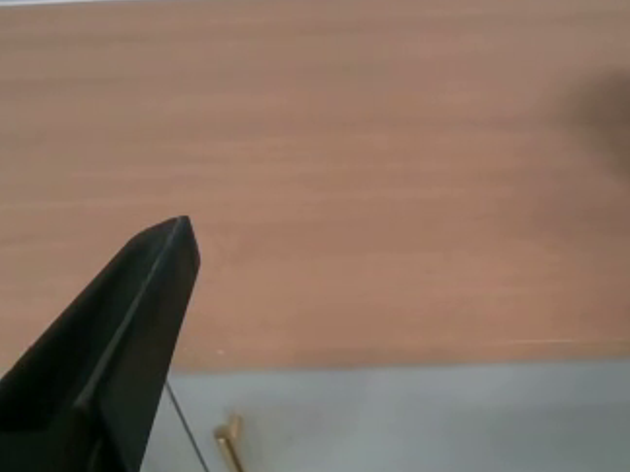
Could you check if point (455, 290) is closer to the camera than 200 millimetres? No.
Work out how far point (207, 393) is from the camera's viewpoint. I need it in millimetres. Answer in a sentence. In this image, the depth of point (207, 393) is roughly 393 millimetres.
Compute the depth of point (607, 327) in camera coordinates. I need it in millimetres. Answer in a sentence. The distance from the camera to point (607, 327) is 356 millimetres.
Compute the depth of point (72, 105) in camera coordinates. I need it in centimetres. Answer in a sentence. The distance between the lens and point (72, 105) is 62.8 centimetres.
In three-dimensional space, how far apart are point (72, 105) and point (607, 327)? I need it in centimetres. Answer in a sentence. Point (72, 105) and point (607, 327) are 51.6 centimetres apart.
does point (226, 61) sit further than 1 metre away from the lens No.
